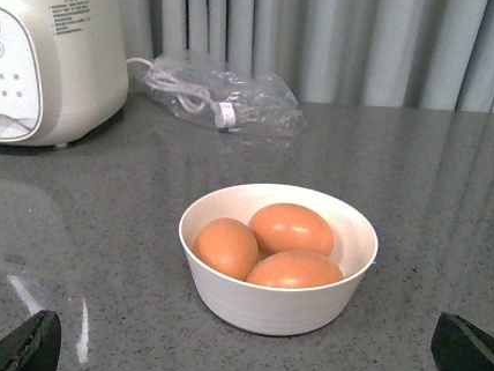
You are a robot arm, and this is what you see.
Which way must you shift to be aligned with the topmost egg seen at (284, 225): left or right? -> right
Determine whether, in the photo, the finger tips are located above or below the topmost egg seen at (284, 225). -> below
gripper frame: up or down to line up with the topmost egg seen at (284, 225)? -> down
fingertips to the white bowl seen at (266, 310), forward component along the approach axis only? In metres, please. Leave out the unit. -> 0.109
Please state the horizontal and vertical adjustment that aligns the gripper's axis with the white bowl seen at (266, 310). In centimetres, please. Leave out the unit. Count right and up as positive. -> [2.5, -9.0]
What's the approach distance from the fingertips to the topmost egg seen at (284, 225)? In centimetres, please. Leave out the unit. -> 17.7
